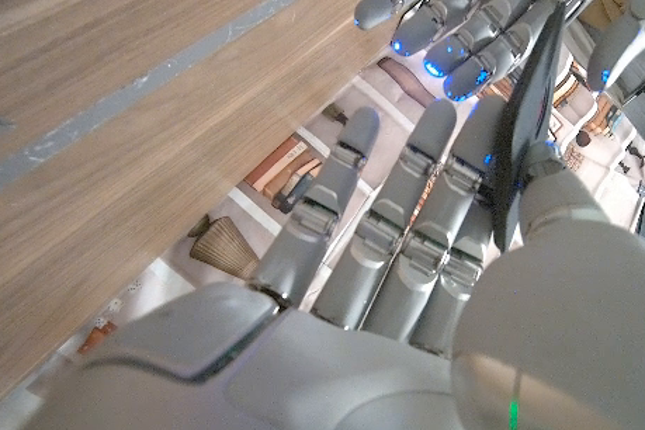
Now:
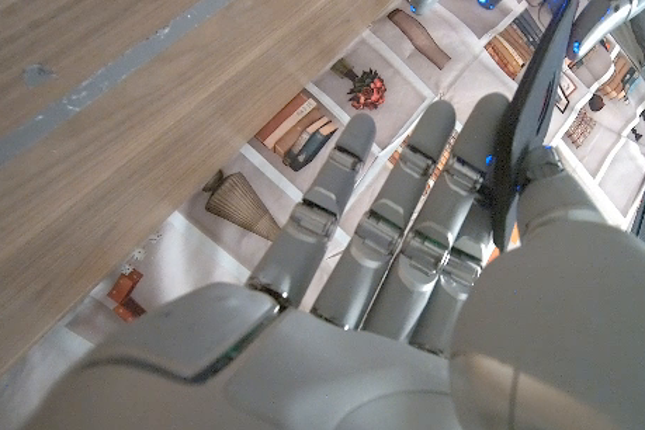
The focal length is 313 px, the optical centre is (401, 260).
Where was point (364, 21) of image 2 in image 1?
[354, 68]
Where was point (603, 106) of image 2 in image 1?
[590, 141]
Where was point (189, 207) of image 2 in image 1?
[172, 253]
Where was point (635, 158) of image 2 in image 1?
[625, 189]
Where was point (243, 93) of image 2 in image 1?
[230, 138]
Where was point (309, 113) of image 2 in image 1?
[300, 155]
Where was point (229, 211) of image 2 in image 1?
[215, 256]
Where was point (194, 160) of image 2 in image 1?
[178, 206]
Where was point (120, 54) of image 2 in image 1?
[92, 103]
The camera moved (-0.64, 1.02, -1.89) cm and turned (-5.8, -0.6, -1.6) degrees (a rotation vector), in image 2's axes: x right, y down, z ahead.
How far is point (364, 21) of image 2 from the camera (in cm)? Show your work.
In image 1: (354, 68)
Lens distortion: small, but non-square pixels can throw off triangulation
Estimated depth ≈ 61.7 cm
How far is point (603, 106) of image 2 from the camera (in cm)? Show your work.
In image 1: (590, 141)
Lens distortion: small, but non-square pixels can throw off triangulation
Estimated depth ≈ 90.3 cm
